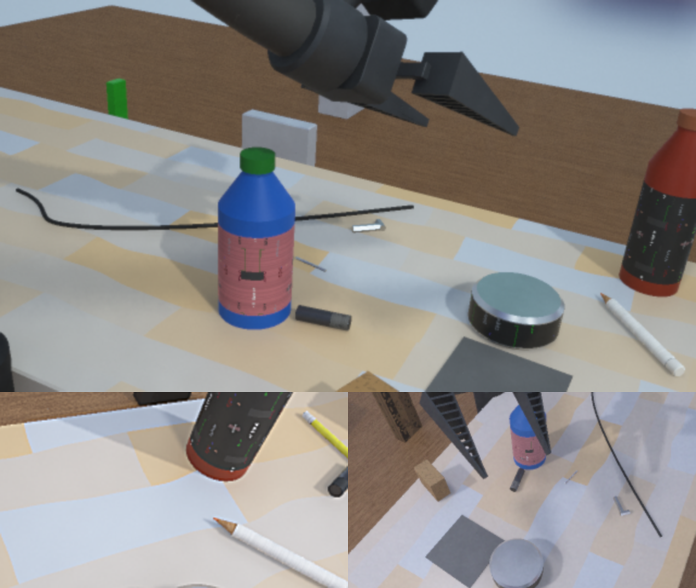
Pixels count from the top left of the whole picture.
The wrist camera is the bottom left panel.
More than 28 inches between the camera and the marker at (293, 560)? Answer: Nope
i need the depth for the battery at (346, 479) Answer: 16.5 inches
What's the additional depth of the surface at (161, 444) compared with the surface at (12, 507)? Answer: 3.1 inches
